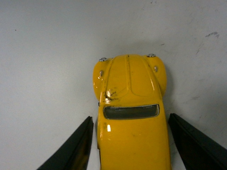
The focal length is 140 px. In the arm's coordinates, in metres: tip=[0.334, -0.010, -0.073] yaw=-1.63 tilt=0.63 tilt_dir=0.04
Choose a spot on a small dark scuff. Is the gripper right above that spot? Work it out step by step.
Small dark scuff: pixel (111, 93)
Where the gripper would land: (124, 118)
Gap right in the picture ~ -0.008 m
Gap up in the picture ~ 0.017 m
Picture right, in the arm's axes = (cos(yaw), sin(yaw)) = (cos(-1.63), sin(-1.63)) = (-0.059, -0.998)
Picture up, in the arm's axes = (-sin(yaw), cos(yaw)) = (0.998, -0.059)
Move = gap right * picture right + gap up * picture up = -0.008 * (-0.059, -0.998) + 0.017 * (0.998, -0.059) = (0.017, 0.007) m
Target = tip + move = (0.334, -0.010) + (0.017, 0.007) = (0.351, -0.003) m
Distance to move = sqrt(0.017**2 + 0.007**2) = 0.018 m
Lined up (within 0.02 m)? 0.018 < 0.02, so yes
